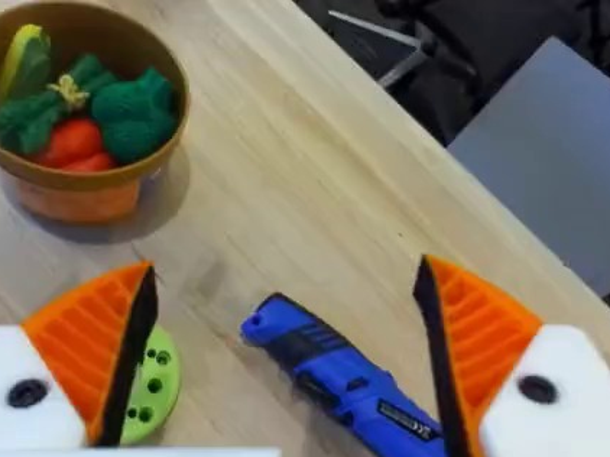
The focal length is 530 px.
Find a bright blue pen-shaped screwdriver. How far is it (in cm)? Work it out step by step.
Pixel: (350, 394)
Opposite edges: (341, 422), (385, 371)
Size in the image = √((385 - 341)² + (422 - 371)²) = 67 px
Actual size ≈ 4.9 cm
Distance from the camera = focal length · actual size / size in the image = 530 · 4.9 / 67 = 38.8 cm
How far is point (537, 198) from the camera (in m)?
1.302
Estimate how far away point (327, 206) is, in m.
0.475
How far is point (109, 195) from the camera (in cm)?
35.2
